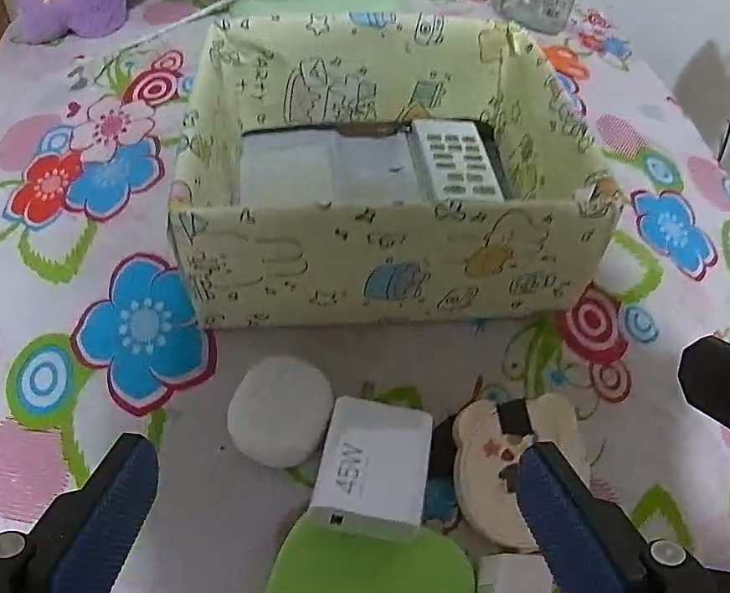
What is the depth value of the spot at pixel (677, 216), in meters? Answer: The camera is 0.350 m from the spot at pixel (677, 216).
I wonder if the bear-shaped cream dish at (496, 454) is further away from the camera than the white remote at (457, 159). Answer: no
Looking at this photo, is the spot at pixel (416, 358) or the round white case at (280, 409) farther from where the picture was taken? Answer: The spot at pixel (416, 358), I'd say.
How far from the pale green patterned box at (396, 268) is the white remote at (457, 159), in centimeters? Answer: Estimated: 11.9 cm.
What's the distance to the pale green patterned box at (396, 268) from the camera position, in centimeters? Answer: The depth is 22.3 cm.
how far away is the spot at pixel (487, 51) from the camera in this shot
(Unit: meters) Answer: Close to 0.290 m.
